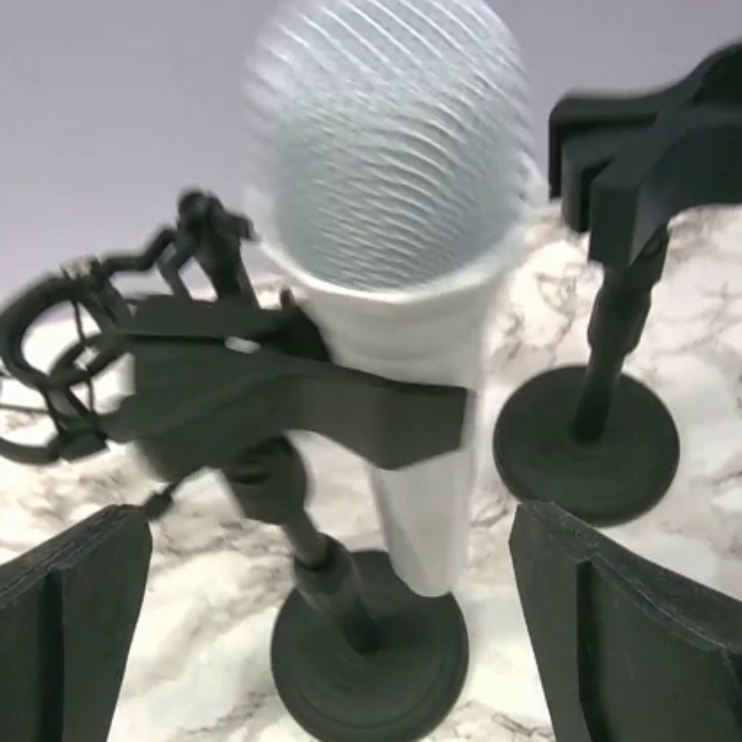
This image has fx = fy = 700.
Query: Is the stand @ [366, 652] inside the sphere of radius 10 cm centered on the gripper fingertips? (Y/N)
Result: N.
Query: Answer farther or closer: relative to the camera, which way must the microphone @ [391, 203] move to reach the stand @ [366, 652]?
Result: farther
Query: Which sideways move, left or right, lines the gripper up with the microphone @ [391, 203]?
Result: right
Query: in the photo, does the microphone @ [391, 203] have to go down or up to get to the stand @ [366, 652]?
Result: down
